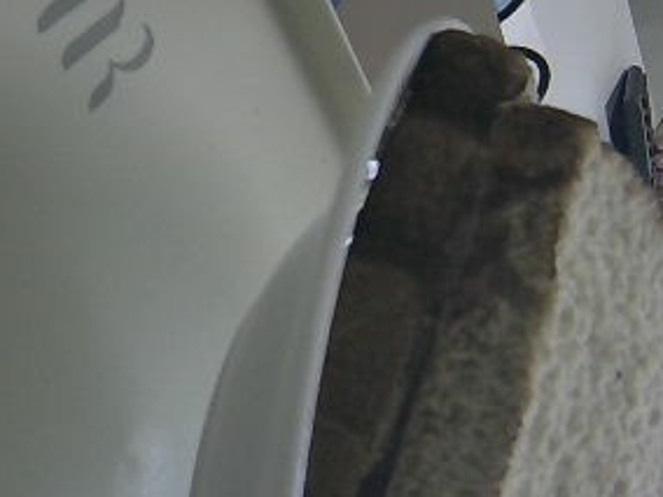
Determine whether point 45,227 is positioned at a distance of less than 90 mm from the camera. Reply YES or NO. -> NO.
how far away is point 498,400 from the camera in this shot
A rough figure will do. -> 14 cm.
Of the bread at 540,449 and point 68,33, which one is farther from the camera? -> Point 68,33.
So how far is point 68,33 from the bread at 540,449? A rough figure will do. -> 12 cm.
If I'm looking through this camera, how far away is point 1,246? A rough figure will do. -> 19 cm.
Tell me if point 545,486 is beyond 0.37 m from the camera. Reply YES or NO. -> NO.
